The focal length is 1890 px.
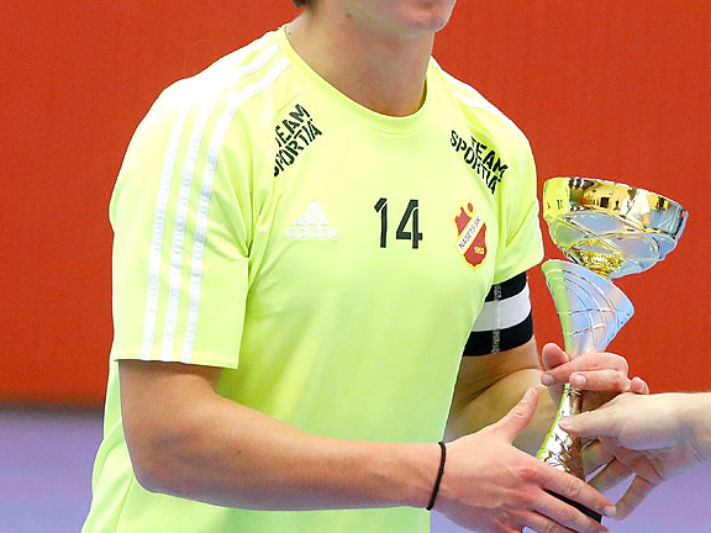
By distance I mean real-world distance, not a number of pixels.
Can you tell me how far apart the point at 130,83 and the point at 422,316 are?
1022cm

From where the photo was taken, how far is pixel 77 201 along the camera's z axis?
12.7 m

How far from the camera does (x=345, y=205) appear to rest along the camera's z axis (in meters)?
2.65

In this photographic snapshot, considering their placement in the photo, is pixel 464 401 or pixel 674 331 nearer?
pixel 464 401

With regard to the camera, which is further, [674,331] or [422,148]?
[674,331]

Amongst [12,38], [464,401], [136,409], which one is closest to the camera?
[136,409]

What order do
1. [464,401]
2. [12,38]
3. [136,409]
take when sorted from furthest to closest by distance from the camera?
[12,38], [464,401], [136,409]

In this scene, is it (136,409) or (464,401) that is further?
(464,401)

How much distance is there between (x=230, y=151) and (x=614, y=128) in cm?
1066

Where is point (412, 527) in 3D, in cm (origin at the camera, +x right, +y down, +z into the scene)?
(8, 38, 278)

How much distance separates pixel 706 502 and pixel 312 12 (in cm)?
882

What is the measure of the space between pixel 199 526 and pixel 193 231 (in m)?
0.43

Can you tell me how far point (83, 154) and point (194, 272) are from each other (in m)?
10.4

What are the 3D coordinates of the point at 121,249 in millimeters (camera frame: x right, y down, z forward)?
(-317, -23, 2580)

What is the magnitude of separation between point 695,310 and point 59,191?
4408 mm

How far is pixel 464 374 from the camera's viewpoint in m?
3.09

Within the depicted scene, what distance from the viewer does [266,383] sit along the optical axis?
2.64 m

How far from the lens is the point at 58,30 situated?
1261cm

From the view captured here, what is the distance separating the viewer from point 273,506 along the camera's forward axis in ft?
8.13

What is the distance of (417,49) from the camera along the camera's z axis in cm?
278

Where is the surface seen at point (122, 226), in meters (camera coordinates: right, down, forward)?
(-0.32, -0.05, 2.60)

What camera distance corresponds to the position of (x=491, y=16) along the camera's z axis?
12891 millimetres

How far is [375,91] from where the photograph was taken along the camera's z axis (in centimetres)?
278
